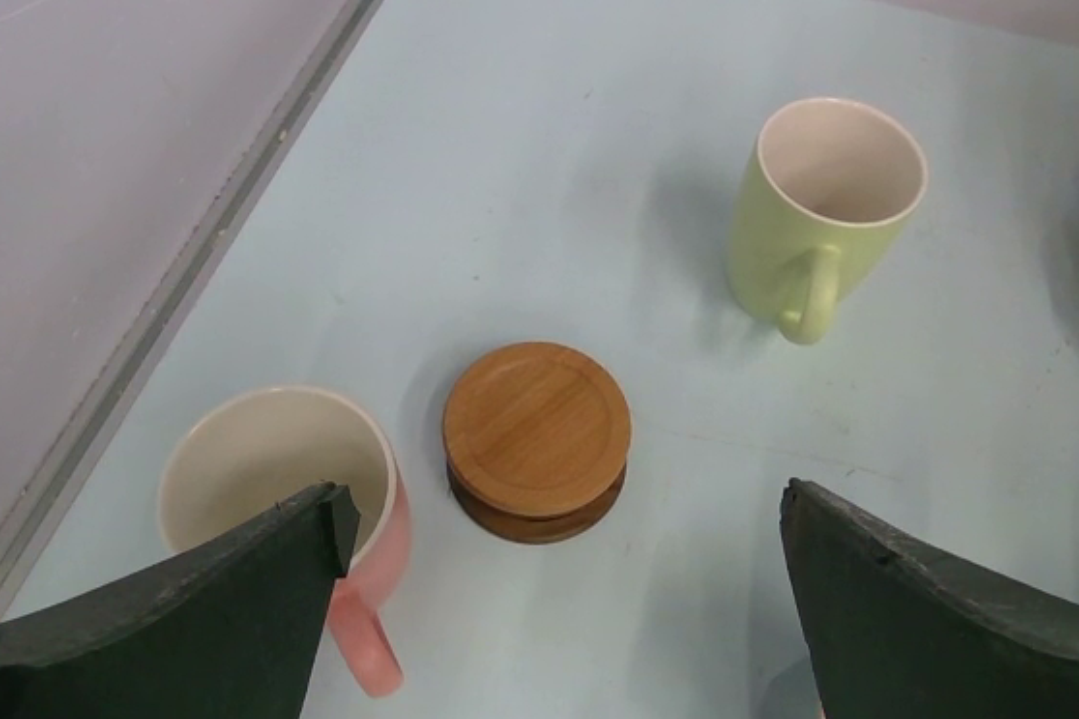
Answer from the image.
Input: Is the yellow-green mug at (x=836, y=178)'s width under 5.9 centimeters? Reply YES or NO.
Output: NO.
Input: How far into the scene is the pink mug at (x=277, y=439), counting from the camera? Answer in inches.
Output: 11.8 inches.
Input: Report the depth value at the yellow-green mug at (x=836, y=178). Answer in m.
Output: 0.396 meters.
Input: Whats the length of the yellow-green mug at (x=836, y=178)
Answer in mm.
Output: 117 millimeters.
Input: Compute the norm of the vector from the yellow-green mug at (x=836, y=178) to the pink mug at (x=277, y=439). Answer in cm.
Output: 30.6 centimeters.
